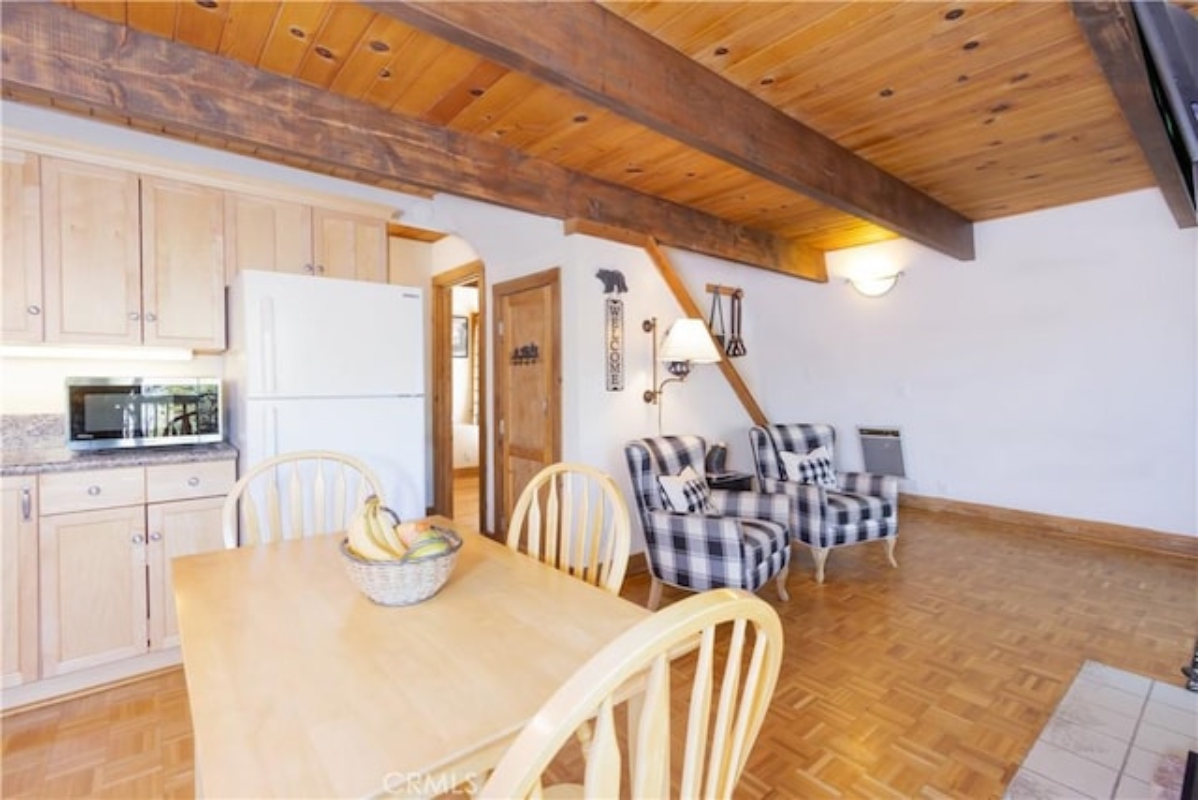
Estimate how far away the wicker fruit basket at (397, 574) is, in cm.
116.2
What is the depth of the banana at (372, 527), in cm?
121.2
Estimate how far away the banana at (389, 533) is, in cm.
123.6
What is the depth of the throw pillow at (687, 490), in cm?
291.1
